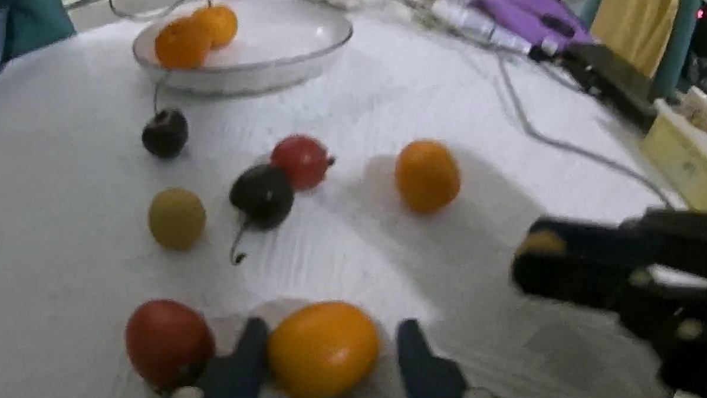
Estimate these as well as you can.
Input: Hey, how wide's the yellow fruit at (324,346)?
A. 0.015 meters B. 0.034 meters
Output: B. 0.034 meters
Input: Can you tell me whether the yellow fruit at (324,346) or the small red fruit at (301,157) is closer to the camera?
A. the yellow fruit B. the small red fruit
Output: A. the yellow fruit
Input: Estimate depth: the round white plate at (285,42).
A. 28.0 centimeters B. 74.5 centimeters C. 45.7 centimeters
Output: A. 28.0 centimeters
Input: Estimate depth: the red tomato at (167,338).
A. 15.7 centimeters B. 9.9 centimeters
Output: B. 9.9 centimeters
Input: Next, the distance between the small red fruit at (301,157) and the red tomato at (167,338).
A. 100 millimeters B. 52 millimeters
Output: A. 100 millimeters
